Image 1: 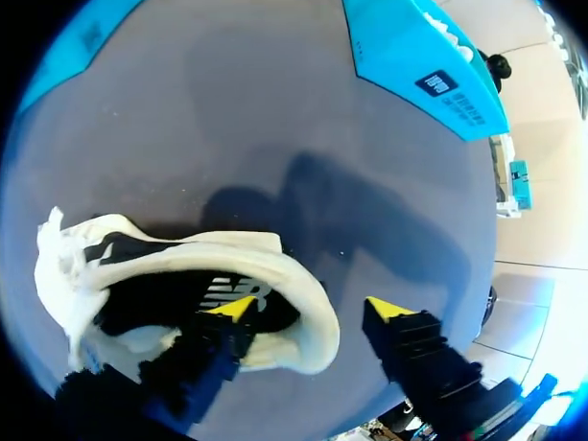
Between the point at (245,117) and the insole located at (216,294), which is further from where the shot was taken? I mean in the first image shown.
the point at (245,117)
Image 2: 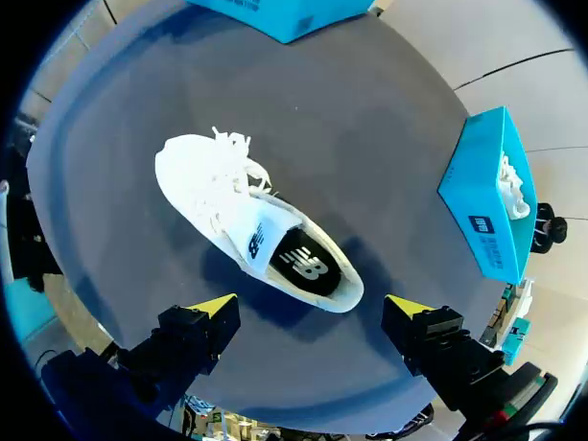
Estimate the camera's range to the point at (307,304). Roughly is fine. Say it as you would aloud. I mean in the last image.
eleven inches
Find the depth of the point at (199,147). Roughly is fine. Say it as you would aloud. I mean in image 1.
seven inches
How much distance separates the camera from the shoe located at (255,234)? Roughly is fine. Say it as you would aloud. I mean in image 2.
six inches
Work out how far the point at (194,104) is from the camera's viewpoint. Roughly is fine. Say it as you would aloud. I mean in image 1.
six inches
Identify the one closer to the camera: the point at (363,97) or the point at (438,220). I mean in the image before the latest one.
the point at (363,97)
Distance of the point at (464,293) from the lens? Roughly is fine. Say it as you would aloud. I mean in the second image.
fifteen inches
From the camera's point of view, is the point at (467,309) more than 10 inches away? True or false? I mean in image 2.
true
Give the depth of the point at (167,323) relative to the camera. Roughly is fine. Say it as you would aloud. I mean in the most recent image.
three inches
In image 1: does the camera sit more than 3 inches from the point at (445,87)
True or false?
true
